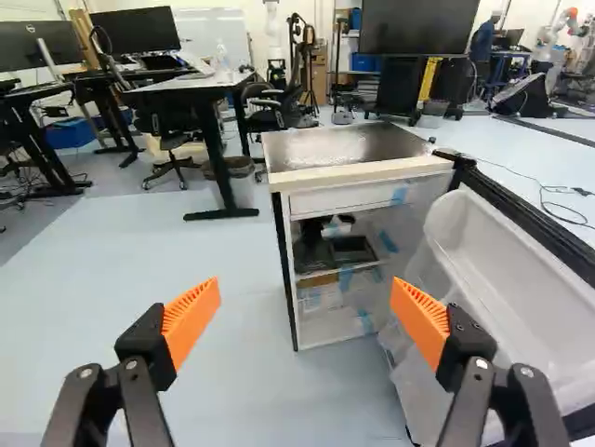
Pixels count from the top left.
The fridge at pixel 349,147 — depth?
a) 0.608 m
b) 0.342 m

a

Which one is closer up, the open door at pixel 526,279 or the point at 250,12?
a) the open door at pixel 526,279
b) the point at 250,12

a

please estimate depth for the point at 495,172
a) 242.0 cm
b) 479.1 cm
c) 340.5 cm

a

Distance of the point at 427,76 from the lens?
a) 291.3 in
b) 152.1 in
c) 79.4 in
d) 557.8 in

b

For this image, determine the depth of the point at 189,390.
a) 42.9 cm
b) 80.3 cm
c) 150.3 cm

b

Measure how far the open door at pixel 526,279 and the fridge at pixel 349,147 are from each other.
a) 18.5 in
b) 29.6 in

a

